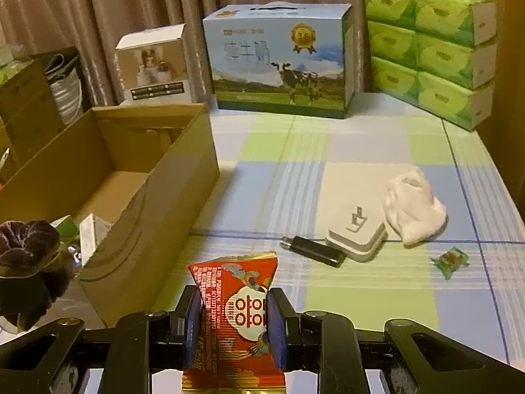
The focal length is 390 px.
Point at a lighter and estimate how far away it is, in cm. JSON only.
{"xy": [313, 251], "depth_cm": 46.8}
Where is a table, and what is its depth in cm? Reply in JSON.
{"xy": [365, 302], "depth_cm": 40.4}
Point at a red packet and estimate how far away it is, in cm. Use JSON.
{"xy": [234, 323], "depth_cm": 13.7}
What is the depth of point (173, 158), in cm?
46.4
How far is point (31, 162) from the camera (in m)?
0.50
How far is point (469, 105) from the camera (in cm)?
59.9
